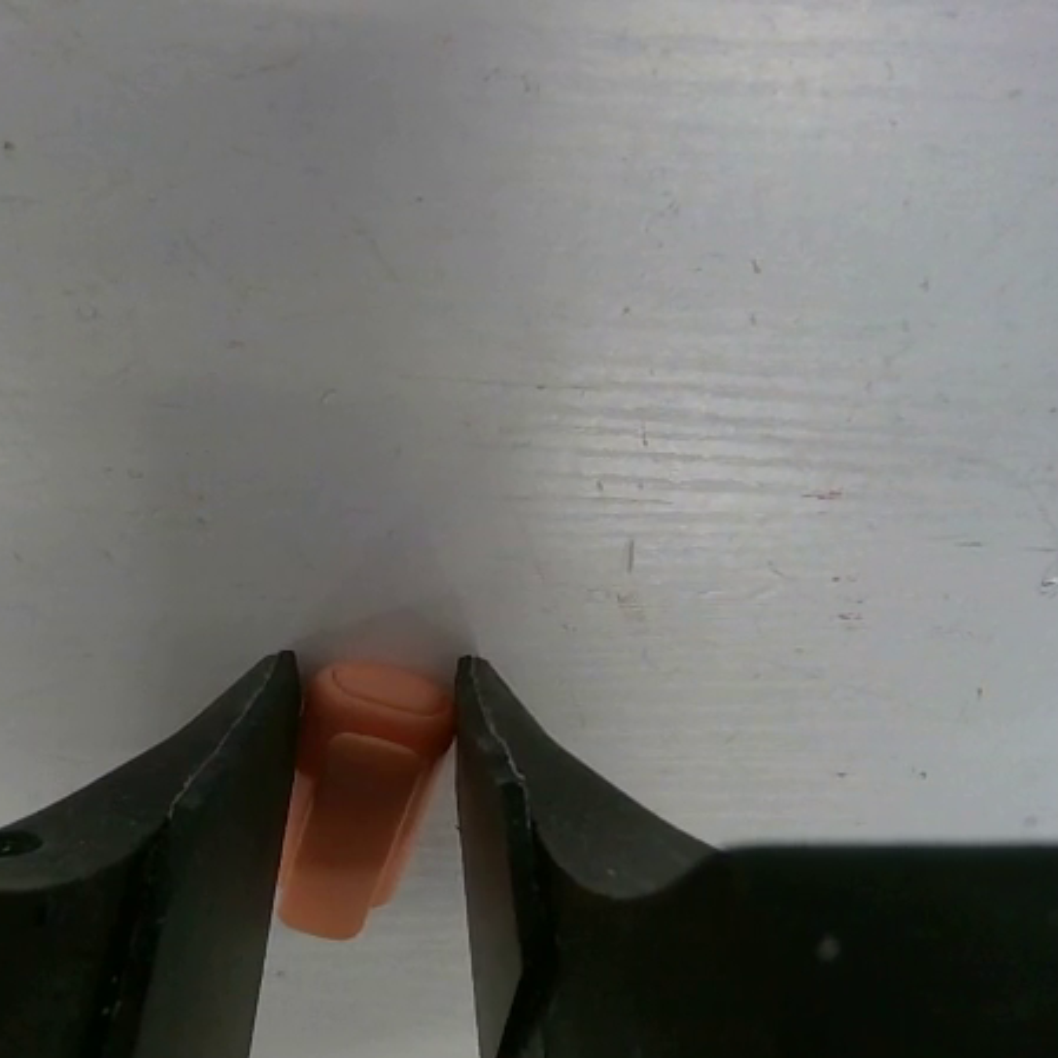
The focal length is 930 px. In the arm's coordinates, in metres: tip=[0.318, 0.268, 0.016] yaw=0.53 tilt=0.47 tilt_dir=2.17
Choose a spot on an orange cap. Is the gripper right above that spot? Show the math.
Orange cap: pixel (361, 802)
Spot straight below the gripper: (376, 682)
Offset right in the image ≈ -0.002 m
Offset up in the image ≈ -0.015 m
Image right, in the arm's axes = (cos(yaw), sin(yaw)) = (cos(0.53), sin(0.53)) = (0.863, 0.506)
Image up, in the arm's axes = (-sin(yaw), cos(yaw)) = (-0.506, 0.863)
Move = offset right × image right + offset up × image up = -0.002 × (0.863, 0.506) + (-0.015) × (-0.506, 0.863) = (0.006, -0.014) m
Target = tip + move = (0.318, 0.268) + (0.006, -0.014) = (0.324, 0.254) m
Length of the move = √(0.006² + (-0.014)²) = 0.015 m
Lined up (within 0.02 m)? 0.015 < 0.02, so yes
